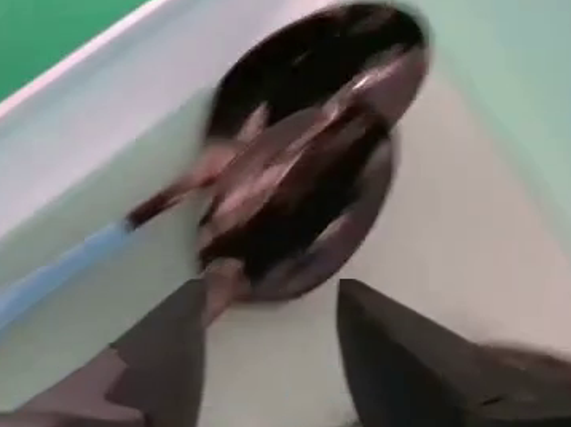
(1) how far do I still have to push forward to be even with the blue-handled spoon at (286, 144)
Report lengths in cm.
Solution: 2.5 centimeters
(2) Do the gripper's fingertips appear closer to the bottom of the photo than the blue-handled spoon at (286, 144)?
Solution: yes
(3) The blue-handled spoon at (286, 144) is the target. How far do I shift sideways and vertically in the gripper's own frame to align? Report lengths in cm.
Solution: right 0.1 centimeters and up 2.9 centimeters
